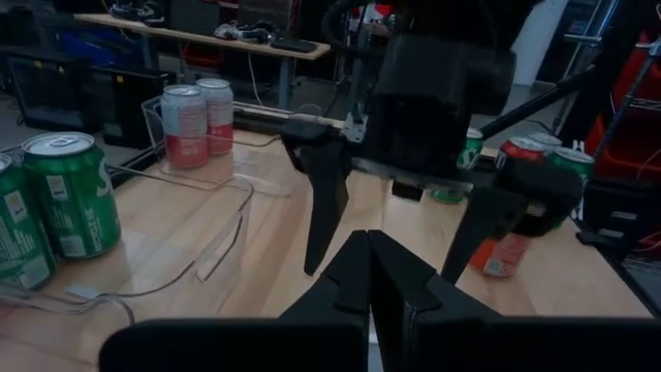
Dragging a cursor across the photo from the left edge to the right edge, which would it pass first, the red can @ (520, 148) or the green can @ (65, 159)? The green can.
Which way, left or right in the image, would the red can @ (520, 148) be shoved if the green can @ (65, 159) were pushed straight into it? Right.
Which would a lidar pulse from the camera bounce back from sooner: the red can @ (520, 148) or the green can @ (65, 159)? The green can.
